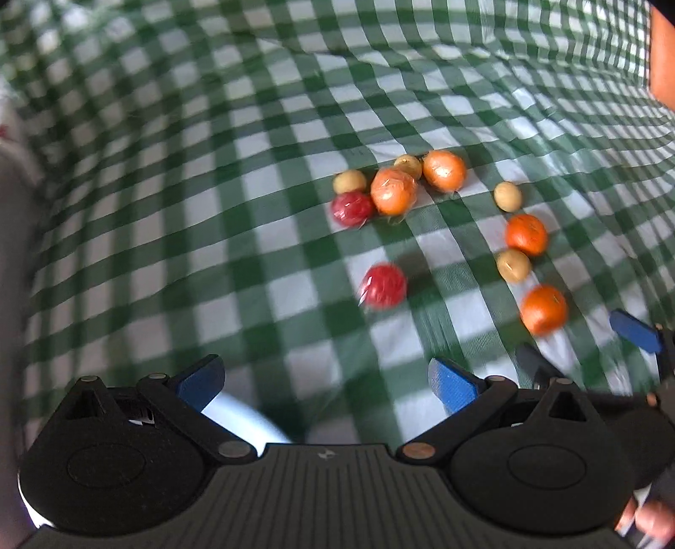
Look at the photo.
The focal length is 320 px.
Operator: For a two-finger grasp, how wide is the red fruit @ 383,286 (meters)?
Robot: 0.032 m
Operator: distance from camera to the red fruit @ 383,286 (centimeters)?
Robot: 20.5 cm
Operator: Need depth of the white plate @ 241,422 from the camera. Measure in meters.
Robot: 0.169 m
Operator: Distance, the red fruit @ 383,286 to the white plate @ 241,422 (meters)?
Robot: 0.125 m
